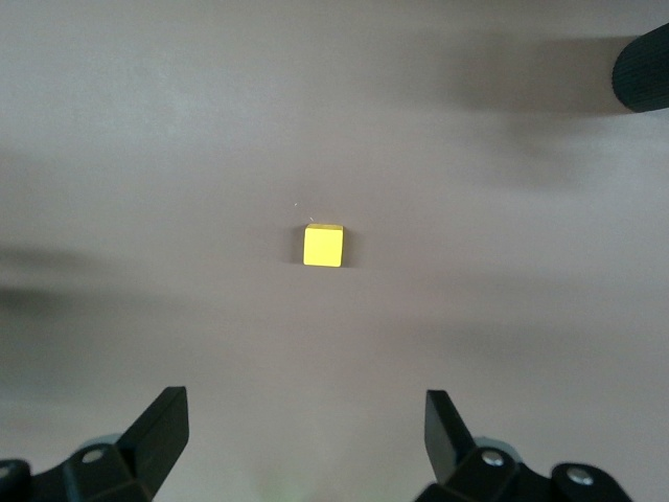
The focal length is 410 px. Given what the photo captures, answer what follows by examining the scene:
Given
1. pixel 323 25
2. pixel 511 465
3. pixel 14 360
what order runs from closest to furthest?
pixel 511 465, pixel 323 25, pixel 14 360

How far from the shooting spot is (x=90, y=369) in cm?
63.5

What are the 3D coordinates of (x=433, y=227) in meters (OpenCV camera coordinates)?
(0.137, -0.036, 0.575)

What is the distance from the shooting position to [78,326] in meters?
0.62

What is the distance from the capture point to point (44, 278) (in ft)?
1.99

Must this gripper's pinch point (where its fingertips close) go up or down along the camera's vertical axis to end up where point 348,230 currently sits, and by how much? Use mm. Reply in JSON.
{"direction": "up", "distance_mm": 91}

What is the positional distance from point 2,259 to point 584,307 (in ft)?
2.86

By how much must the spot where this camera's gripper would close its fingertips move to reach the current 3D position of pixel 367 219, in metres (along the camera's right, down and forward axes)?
(0.054, -0.107, 0.412)

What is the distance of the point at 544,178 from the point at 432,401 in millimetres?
510

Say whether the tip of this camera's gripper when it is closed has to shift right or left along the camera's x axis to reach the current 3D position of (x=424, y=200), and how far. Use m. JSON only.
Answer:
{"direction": "right", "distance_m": 0.134}

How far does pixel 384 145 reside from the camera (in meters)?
0.55

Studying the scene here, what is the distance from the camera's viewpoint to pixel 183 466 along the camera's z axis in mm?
668

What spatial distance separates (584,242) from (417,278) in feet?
0.80

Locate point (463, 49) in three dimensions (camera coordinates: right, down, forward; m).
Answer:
(0.166, -0.266, 0.526)

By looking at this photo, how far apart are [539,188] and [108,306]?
2.154 ft

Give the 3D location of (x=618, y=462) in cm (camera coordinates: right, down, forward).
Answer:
(45.2, 33.8, 64.4)

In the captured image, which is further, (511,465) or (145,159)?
(145,159)

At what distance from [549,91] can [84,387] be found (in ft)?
2.69

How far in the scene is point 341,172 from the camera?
1.846 ft

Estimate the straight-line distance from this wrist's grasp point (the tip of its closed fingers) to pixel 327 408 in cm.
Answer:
51.0

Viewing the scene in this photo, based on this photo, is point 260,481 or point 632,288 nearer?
point 632,288

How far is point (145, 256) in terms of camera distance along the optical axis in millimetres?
595

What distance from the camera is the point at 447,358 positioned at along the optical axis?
61.6cm

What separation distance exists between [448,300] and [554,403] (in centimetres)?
24.1

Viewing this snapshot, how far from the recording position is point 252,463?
0.66 metres

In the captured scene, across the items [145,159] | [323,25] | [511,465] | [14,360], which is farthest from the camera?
[14,360]
